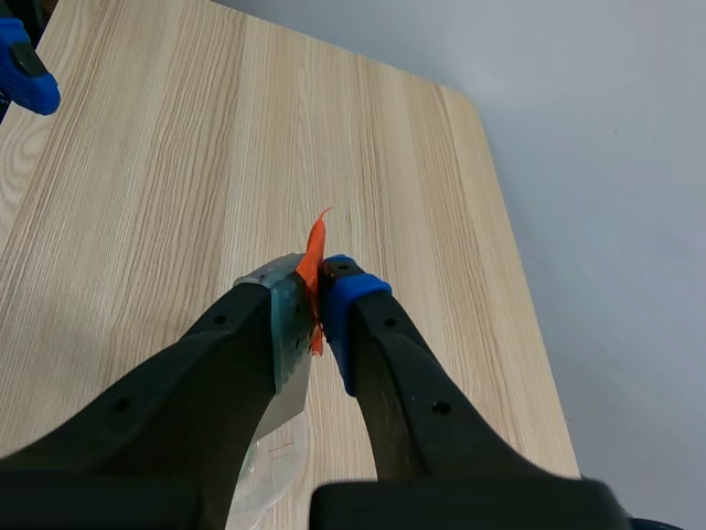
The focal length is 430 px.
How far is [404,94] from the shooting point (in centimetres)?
67.3

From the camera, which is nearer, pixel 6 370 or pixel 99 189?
pixel 6 370

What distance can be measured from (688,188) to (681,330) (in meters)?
0.301

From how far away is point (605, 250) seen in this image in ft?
2.609

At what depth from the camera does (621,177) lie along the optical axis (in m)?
0.703

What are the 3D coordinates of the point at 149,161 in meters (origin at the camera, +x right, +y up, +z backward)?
(-0.212, 0.101, -0.432)

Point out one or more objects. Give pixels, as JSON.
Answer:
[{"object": "orange-red tag", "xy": [314, 264]}]

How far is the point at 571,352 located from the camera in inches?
38.75

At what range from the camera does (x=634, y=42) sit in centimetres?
58.7

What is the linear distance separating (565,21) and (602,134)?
181 millimetres

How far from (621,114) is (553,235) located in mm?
255

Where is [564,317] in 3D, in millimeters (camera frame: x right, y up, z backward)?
(445, -119, -935)

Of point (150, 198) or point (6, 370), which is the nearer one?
point (6, 370)

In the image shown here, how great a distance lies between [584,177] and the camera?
2.410 ft

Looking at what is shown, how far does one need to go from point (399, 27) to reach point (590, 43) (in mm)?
299

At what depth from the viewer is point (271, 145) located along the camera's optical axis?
51.0 cm

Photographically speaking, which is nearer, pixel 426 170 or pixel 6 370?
pixel 6 370

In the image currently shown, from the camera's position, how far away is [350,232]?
497 mm
